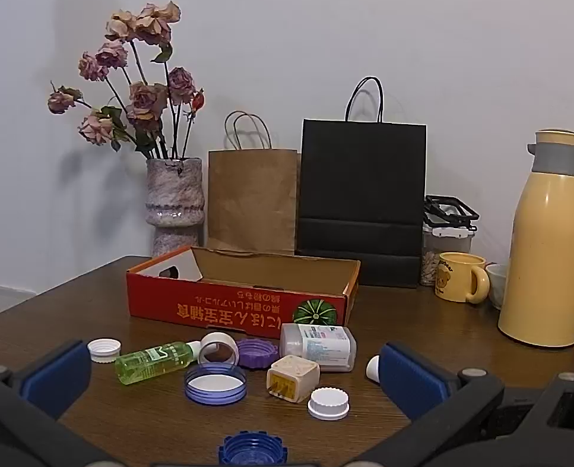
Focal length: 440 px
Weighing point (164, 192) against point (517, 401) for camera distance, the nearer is point (517, 401).
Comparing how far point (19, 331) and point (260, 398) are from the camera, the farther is point (19, 331).
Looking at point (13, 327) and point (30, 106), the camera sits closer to point (13, 327).
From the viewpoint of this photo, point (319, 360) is 19.3 inches away.
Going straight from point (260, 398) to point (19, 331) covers 14.6 inches.
